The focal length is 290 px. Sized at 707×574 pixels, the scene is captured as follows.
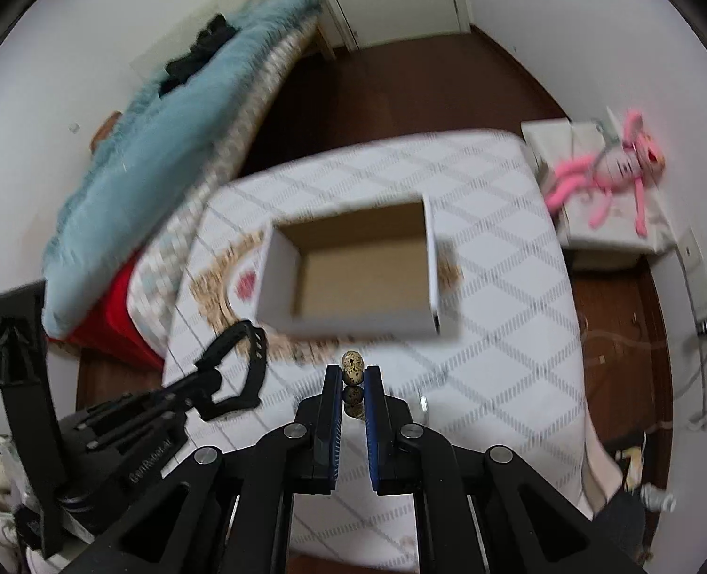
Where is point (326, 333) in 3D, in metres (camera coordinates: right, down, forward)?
(-0.029, 0.050, 0.312)

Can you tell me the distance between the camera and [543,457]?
19.8 cm

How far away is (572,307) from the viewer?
247 mm

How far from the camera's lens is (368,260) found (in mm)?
346

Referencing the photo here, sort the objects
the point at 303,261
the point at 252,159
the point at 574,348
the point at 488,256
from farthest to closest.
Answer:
the point at 252,159 > the point at 303,261 > the point at 488,256 > the point at 574,348

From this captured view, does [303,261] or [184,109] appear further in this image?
[184,109]

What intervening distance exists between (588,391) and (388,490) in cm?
77.1

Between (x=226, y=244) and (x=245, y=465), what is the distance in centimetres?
44.5

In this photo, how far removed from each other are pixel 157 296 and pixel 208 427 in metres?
0.28

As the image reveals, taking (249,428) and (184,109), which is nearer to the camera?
(249,428)

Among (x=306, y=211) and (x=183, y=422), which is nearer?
(x=183, y=422)

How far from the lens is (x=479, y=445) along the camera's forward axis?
22.8 cm

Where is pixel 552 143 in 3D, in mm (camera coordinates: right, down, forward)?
(552, -407, 592)

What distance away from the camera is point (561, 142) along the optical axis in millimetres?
582

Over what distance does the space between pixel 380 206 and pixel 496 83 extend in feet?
4.54

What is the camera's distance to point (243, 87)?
0.67 metres

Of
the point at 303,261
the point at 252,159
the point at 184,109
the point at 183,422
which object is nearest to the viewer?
the point at 183,422

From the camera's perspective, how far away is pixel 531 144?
633 mm

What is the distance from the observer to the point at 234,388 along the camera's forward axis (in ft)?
1.11

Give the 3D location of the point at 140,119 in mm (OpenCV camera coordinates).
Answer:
(-1118, -905, 1027)

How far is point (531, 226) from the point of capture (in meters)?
0.29

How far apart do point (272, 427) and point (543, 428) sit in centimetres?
29.5

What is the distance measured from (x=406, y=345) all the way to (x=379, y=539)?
0.21 metres
